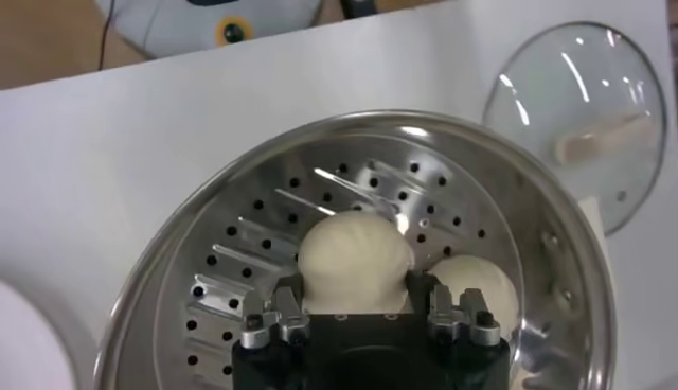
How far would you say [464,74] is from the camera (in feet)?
1.379

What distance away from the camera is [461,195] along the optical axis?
0.878 ft

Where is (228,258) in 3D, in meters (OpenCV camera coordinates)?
(-0.076, 0.038, 0.234)

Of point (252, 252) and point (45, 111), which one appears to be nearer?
point (252, 252)

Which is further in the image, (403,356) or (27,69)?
(27,69)

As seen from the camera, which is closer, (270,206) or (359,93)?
(270,206)

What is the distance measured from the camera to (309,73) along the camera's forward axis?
0.379 meters

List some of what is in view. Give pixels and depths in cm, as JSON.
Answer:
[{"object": "steamed baozi", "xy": [353, 260], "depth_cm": 21.6}]

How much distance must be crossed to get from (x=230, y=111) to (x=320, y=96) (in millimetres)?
97

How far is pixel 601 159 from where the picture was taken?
46.7cm

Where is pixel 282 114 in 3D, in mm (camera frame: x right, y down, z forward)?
(-64, -93, 377)

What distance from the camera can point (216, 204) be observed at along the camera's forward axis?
224 millimetres

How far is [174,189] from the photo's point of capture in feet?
1.175

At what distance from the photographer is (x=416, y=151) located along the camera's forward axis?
10.10 inches

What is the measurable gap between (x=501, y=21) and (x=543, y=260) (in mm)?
316

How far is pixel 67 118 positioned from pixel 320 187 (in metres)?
0.271

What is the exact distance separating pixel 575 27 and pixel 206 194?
0.519 metres

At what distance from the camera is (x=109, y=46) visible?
0.893 m
